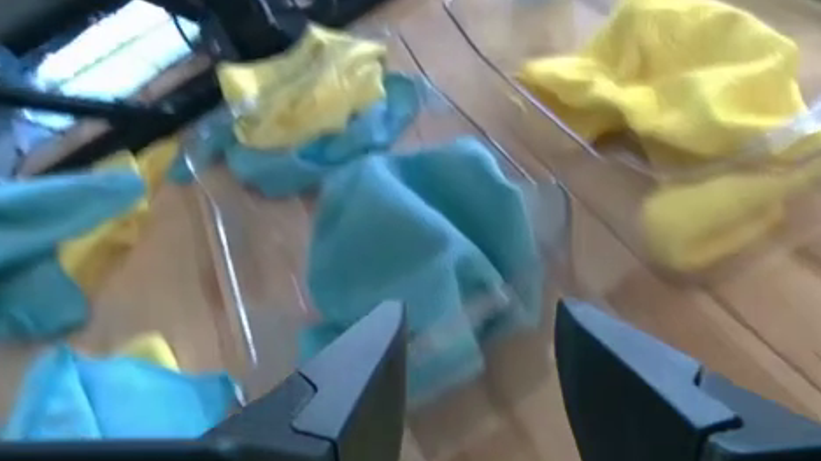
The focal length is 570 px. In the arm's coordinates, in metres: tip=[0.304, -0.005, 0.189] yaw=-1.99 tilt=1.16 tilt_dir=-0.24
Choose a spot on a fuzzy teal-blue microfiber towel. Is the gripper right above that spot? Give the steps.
Fuzzy teal-blue microfiber towel: pixel (421, 235)
Going straight down, the gripper lands: below the picture
Error right in the picture ≈ -0.060 m
Error up in the picture ≈ 0.135 m
Picture right, in the arm's axes = (cos(yaw), sin(yaw)) = (cos(-1.99), sin(-1.99)) = (-0.407, -0.913)
Picture up, in the arm's axes = (-sin(yaw), cos(yaw)) = (0.913, -0.407)
Move = error right × picture right + error up × picture up = -0.060 × (-0.407, -0.913) + 0.135 × (0.913, -0.407) = (0.148, 0.000) m
Target = tip + move = (0.304, -0.005) + (0.148, 0.000) = (0.452, -0.005) m
Length of the move = √(0.148² + 0.000²) = 0.148 m
Lined up (within 0.02 m)? 0.148 ≥ 0.02, so no
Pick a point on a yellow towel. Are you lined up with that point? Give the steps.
Yellow towel: pixel (297, 92)
Going straight down, the gripper lands: below the picture
Error right in the picture ≈ -0.192 m
Error up in the picture ≈ 0.375 m
Picture right, in the arm's axes = (cos(yaw), sin(yaw)) = (cos(-1.99), sin(-1.99)) = (-0.407, -0.913)
Picture up, in the arm's axes = (-sin(yaw), cos(yaw)) = (0.913, -0.407)
Move = error right × picture right + error up × picture up = -0.192 × (-0.407, -0.913) + 0.375 × (0.913, -0.407) = (0.421, 0.023) m
Target = tip + move = (0.304, -0.005) + (0.421, 0.023) = (0.725, 0.018) m
Length of the move = √(0.421² + 0.023²) = 0.422 m
Lined up (within 0.02 m)? 0.422 ≥ 0.02, so no
